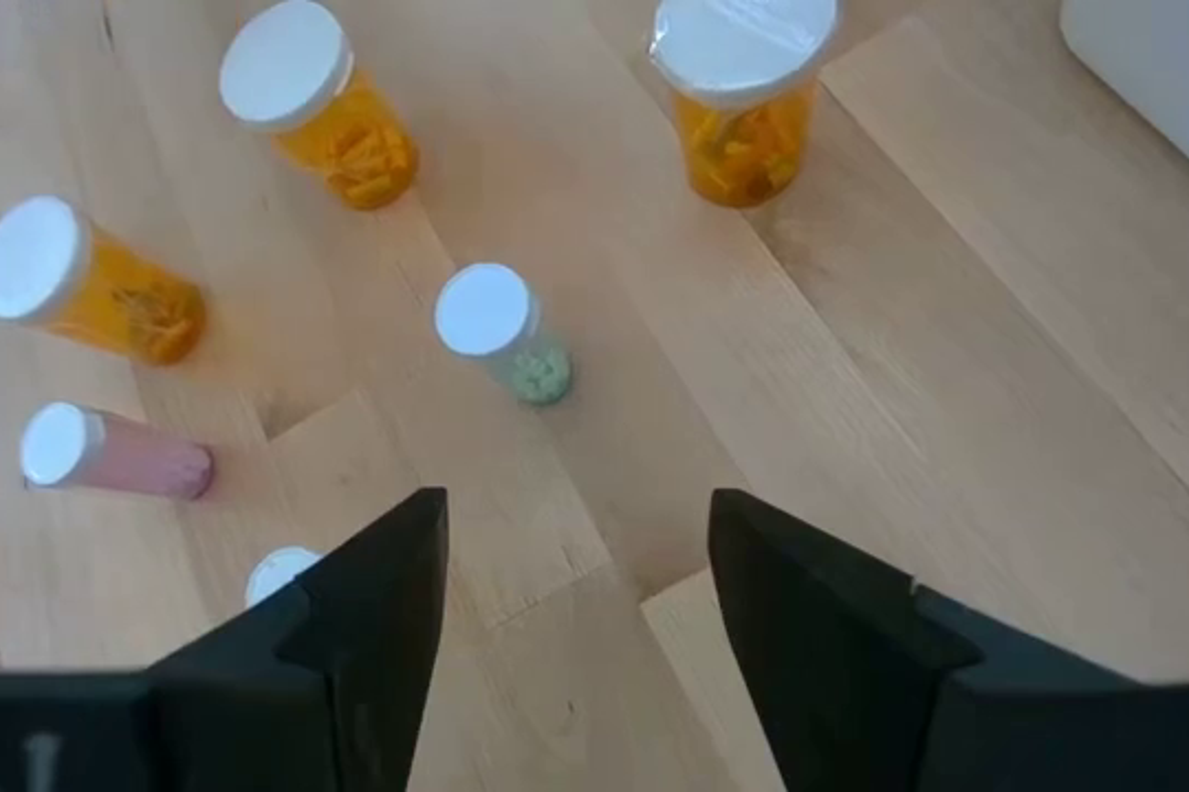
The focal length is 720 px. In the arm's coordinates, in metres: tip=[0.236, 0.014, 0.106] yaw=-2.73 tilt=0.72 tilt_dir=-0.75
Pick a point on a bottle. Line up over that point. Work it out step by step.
Bottle: at (300, 91)
Going straight down, the gripper lands at: (675, 558)
Error right in the picture ≈ -0.098 m
Error up in the picture ≈ 0.139 m
Picture right, in the arm's axes = (cos(yaw), sin(yaw)) = (cos(-2.73), sin(-2.73)) = (-0.916, -0.400)
Picture up, in the arm's axes = (-sin(yaw), cos(yaw)) = (0.400, -0.916)
Move = error right × picture right + error up × picture up = -0.098 × (-0.916, -0.400) + 0.139 × (0.400, -0.916) = (0.145, -0.088) m
Goal = tip + move = (0.236, 0.014) + (0.145, -0.088) = (0.381, -0.074) m
Distance to move = √(0.145² + (-0.088)²) = 0.170 m
Lined up before the move (within 0.02 m)? 0.170 ≥ 0.02, so no
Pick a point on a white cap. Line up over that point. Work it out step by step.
White cap: at (734, 47)
Going straight down, the gripper lands at: (675, 558)
Error right in the picture ≈ 0.030 m
Error up in the picture ≈ 0.122 m
Picture right, in the arm's axes = (cos(yaw), sin(yaw)) = (cos(-2.73), sin(-2.73)) = (-0.916, -0.400)
Picture up, in the arm's axes = (-sin(yaw), cos(yaw)) = (0.400, -0.916)
Move = error right × picture right + error up × picture up = 0.030 × (-0.916, -0.400) + 0.122 × (0.400, -0.916) = (0.021, -0.124) m
Goal = tip + move = (0.236, 0.014) + (0.021, -0.124) = (0.257, -0.110) m
Distance to move = √(0.021² + (-0.124)²) = 0.126 m
Lined up before the move (within 0.02 m)? 0.126 ≥ 0.02, so no
